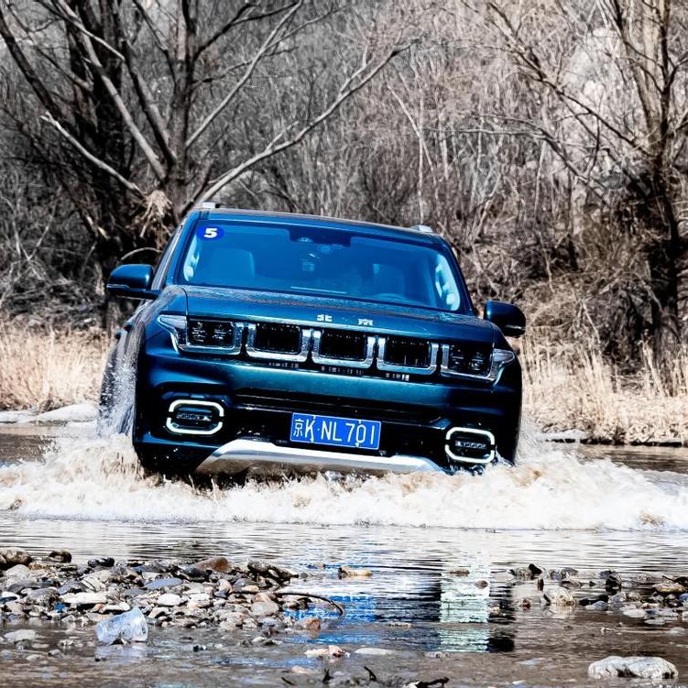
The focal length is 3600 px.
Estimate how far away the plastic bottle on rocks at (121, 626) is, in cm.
1074.2
